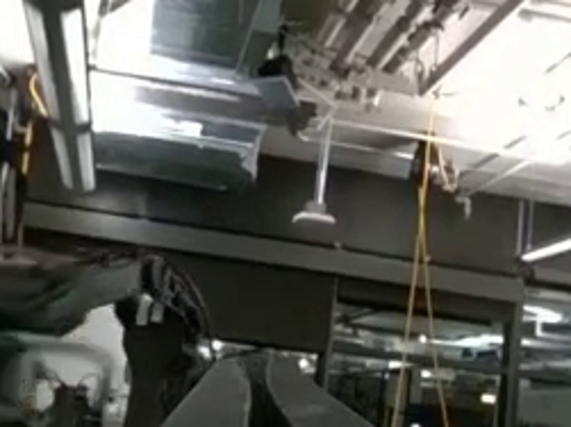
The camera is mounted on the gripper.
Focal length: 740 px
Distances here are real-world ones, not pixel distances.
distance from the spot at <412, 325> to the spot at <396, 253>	50 cm.
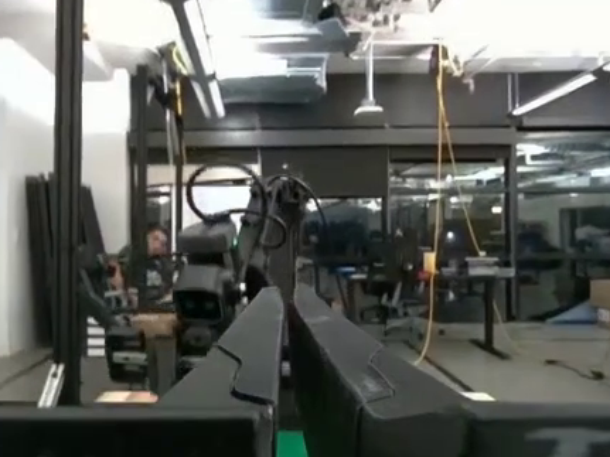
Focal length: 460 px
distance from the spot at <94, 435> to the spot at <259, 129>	488 cm.
